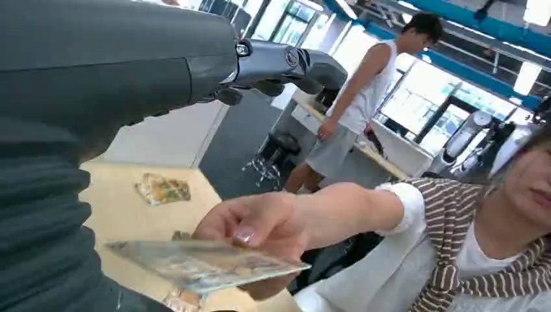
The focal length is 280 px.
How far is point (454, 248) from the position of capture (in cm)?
45.4

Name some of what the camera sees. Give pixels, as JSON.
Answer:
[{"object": "patterned card", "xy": [163, 188]}, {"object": "standing person", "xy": [363, 97]}]

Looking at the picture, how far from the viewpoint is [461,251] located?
0.456m
